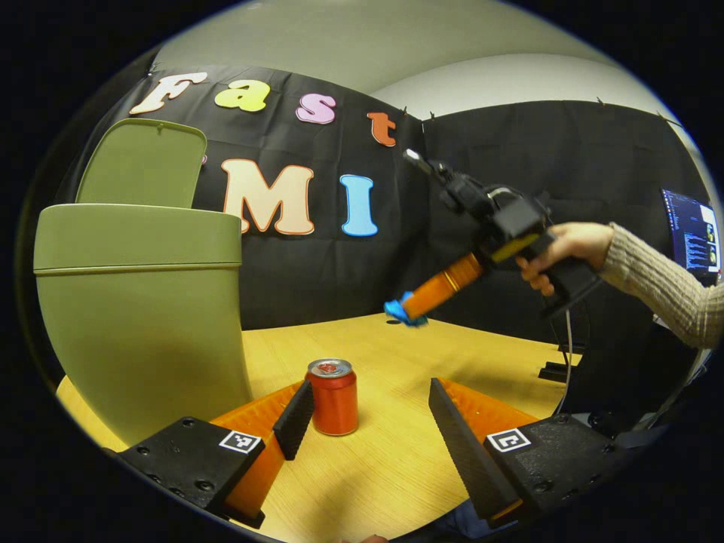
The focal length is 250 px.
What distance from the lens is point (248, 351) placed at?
49.0cm

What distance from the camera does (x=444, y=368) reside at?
1.341ft

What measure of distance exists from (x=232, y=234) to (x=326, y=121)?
977 millimetres

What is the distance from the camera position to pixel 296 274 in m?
0.771

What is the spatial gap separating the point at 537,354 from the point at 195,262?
0.608 meters

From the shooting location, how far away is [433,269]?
105.9 cm

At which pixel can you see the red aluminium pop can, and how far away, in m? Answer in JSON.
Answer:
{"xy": [333, 396], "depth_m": 0.202}

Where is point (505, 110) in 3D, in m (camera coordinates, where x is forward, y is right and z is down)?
(0.827, 0.762, -1.002)

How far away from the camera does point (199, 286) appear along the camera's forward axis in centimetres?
14.2

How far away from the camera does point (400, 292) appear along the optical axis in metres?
1.015

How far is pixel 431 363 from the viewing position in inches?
17.27

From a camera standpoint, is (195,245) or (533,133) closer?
(195,245)

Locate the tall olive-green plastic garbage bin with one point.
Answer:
[143,317]

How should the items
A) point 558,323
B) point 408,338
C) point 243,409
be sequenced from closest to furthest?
1. point 243,409
2. point 408,338
3. point 558,323

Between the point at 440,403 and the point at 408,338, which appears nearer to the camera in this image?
the point at 440,403

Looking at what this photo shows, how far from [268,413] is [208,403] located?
100 millimetres

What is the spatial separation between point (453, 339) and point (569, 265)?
454mm

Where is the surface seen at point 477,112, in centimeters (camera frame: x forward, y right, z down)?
(92.1, 61.7, -100.0)

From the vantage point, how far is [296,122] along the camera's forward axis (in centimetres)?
76.2
